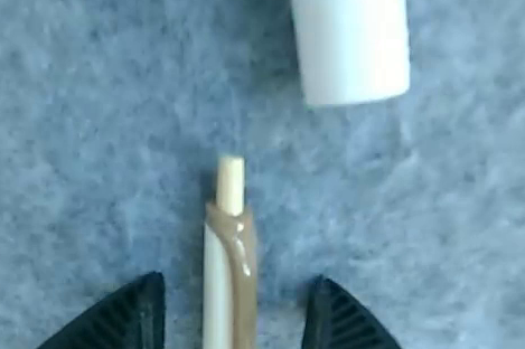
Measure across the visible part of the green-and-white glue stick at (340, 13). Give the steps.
Real size ≈ 2.0 cm
Edge pixels: (292, 16), (406, 9)
Apparent size = √((406 - 292)² + (16 - 9)²) = 114 px
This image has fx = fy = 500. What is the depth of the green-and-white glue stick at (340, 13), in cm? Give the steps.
Distance = focal length · real size / apparent size = 500 · 2.0 / 114 = 8.8 cm
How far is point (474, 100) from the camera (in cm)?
10.9
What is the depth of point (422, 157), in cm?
11.2
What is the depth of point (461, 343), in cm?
12.4
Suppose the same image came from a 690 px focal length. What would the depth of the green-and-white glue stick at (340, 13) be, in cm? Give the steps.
Distance = focal length · real size / apparent size = 690 · 2.0 / 114 = 12.1 cm
